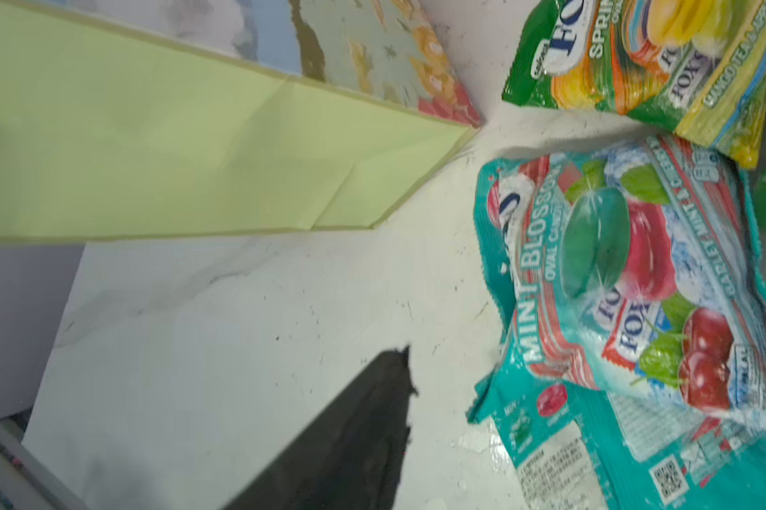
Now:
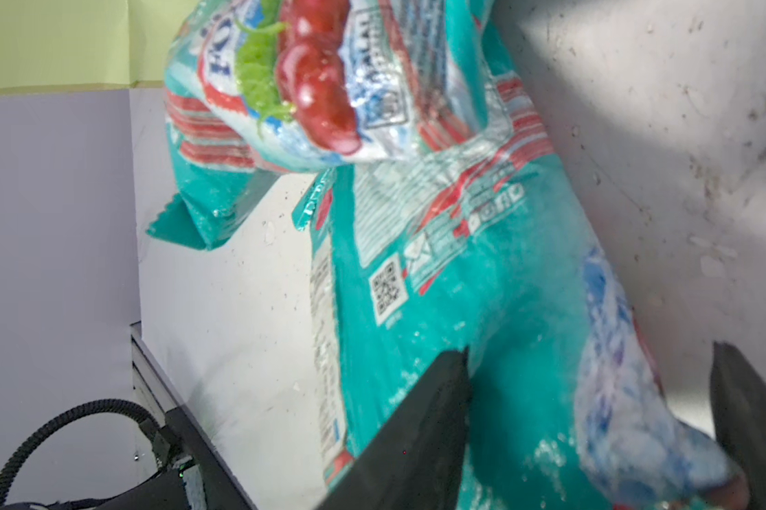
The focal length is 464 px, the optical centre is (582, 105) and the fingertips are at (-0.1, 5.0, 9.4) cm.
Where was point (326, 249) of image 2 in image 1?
[572, 436]
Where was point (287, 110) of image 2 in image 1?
[677, 381]
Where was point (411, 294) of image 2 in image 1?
[692, 486]
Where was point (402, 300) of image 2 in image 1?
[685, 489]
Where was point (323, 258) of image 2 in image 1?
[569, 443]
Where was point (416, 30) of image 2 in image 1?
out of view
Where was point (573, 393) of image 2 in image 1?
out of view
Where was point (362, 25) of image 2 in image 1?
[741, 353]
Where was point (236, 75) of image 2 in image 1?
[641, 352]
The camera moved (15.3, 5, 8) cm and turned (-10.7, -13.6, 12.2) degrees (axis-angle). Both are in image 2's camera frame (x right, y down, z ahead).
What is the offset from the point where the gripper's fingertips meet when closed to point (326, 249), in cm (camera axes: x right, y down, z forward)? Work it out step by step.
Same point in image 1: (572, 436)
Lens distortion: small
With the camera's turn undone = (572, 436) rotated by (10.7, 13.6, -12.2) degrees = (736, 313)
Shift in x = 736 - 326 = 410 px
Pixels from centre = 736 - 582 = 154 px
Depth = (focal length · move right - pixels from centre · move ahead) / shift = (464 · 15.3 - 154 · 8) / 410 = (7099.2 - 1232) / 410 = 5867.2 / 410 = 14.3 cm
Right of the camera ≈ -7.9 cm
Down from the camera ≈ 4.2 cm
From the fingertips = (right, down, depth) - fingertips = (-7.9, 4.2, 14.3) - (-0.1, 5.0, 9.4) = (-7.8, -0.8, 4.9) cm
Would closing now pinch that exact spot? no
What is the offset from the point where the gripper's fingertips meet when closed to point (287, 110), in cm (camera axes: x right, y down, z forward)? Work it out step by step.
Same point in image 1: (677, 381)
Lens distortion: small
With the camera's turn undone = (677, 381) rotated by (10.7, 13.6, -12.2) degrees = (835, 257)
Shift in x = 835 - 287 = 548 px
Pixels from centre = 835 - 582 = 253 px
Depth = (focal length · move right - pixels from centre · move ahead) / shift = (464 · 15.3 - 253 · 8) / 548 = (7099.2 - 2024) / 548 = 5075.2 / 548 = 9.3 cm
Right of the camera = (x - centre x) · depth / focal length = (287 - 582) · 9.3 / 464 = -5.9 cm
Down from the camera = (y - centre y) · depth / focal length = (110 - 105) · 9.3 / 464 = 0.1 cm
From the fingertips = (right, down, depth) - fingertips = (-5.9, 0.1, 9.3) - (-0.1, 5.0, 9.4) = (-5.8, -4.9, -0.1) cm
Would closing now pinch that exact spot? no
